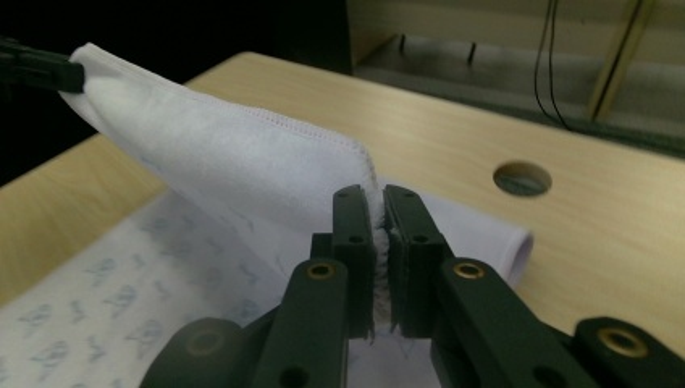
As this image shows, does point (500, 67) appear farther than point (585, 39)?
Yes

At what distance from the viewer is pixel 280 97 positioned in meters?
0.515

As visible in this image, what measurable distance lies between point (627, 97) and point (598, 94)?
0.714ft

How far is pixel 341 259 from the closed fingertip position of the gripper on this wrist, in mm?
39

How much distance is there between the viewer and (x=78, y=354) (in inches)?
10.89

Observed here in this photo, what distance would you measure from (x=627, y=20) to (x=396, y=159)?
1.166 meters

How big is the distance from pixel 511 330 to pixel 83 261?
0.415m

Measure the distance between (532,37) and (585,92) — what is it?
38.0cm

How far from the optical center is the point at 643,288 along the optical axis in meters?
0.237

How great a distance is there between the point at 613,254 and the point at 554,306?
0.216ft

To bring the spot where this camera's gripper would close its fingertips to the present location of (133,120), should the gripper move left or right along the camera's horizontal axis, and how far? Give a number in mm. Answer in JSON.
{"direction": "left", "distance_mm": 146}

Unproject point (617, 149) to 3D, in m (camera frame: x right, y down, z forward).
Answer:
(0.262, -0.042, 0.330)

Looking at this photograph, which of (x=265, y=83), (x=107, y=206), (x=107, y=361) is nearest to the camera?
(x=107, y=361)

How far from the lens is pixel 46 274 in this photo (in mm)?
349

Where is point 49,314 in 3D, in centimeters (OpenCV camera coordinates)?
(-26.1, 10.8, 31.1)

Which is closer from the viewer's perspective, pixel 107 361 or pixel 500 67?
pixel 107 361

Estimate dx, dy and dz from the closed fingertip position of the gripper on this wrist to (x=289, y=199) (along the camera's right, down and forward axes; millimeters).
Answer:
(-26, -5, 5)

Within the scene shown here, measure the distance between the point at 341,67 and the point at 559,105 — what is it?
881 mm

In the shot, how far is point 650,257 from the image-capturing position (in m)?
0.251

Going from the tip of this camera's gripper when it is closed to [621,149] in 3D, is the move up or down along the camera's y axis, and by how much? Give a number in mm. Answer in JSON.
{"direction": "up", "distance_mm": 48}

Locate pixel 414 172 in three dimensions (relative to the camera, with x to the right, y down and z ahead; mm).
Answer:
(73, -22, 356)

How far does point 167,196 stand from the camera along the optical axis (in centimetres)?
39.8

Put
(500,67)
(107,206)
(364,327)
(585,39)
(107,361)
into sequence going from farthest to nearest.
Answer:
1. (500,67)
2. (585,39)
3. (107,206)
4. (107,361)
5. (364,327)

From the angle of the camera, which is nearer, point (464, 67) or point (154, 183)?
point (154, 183)

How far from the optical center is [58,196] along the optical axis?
1.444 feet

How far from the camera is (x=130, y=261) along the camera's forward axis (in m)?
0.338

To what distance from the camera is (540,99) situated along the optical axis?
1.440 m
